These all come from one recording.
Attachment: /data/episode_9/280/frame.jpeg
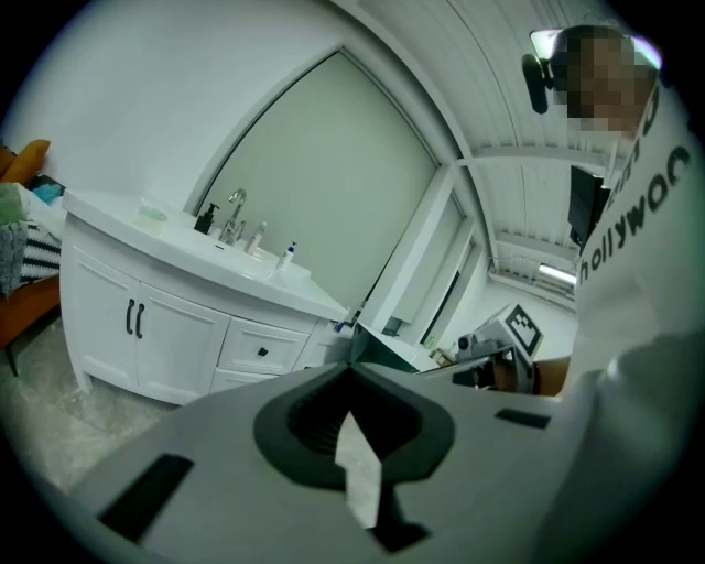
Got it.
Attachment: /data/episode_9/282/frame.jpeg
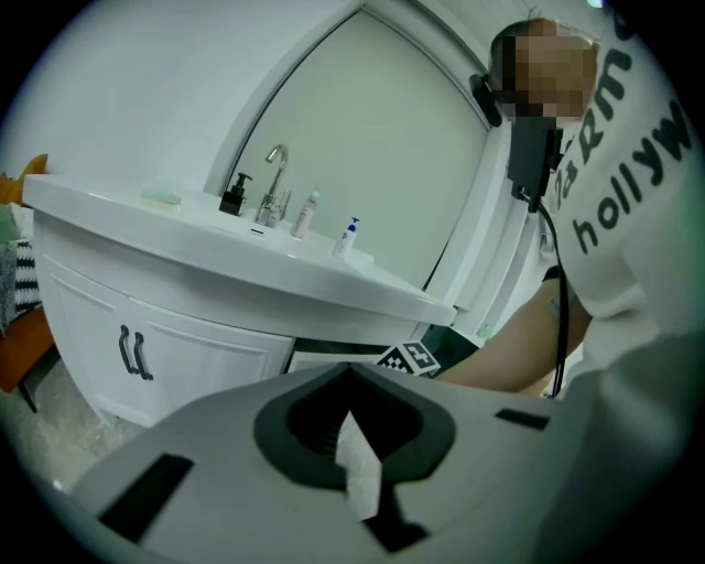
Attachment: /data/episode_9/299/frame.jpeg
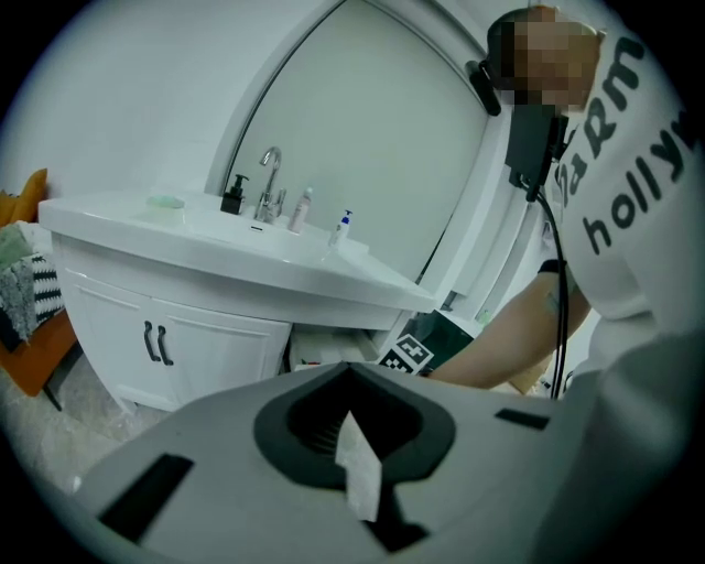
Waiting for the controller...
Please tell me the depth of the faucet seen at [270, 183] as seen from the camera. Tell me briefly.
Estimated at 20.3 inches.
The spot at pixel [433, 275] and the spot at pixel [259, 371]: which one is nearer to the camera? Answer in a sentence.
That's the spot at pixel [259, 371].
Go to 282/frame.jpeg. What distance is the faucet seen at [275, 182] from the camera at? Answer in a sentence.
I'd estimate 19.1 inches.
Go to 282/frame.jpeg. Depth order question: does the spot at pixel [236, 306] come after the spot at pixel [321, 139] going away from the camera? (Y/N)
N.
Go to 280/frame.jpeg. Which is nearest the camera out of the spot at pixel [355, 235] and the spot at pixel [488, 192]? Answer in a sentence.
The spot at pixel [355, 235] is closer to the camera.
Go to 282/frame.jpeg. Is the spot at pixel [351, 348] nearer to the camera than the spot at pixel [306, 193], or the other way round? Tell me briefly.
the spot at pixel [351, 348]
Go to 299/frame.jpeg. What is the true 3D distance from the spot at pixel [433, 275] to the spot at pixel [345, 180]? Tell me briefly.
Looks like 41.3 inches.
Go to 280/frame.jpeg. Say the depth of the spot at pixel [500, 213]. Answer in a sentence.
It's roughly 78.7 inches from the lens.
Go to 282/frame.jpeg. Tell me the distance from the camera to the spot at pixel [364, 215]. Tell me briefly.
Roughly 37.0 inches from the viewpoint.
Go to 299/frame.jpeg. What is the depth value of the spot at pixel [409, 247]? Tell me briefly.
Close to 49.4 inches.
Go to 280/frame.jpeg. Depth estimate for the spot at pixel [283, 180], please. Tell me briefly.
Somewhere near 36.4 inches.
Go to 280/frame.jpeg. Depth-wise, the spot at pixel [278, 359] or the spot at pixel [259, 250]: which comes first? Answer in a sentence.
The spot at pixel [278, 359] sits closer.
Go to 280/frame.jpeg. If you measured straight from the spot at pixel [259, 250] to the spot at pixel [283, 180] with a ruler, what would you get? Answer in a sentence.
My estimate is 19.8 inches.
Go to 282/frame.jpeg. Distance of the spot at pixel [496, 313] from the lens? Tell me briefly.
Estimated at 85.1 inches.
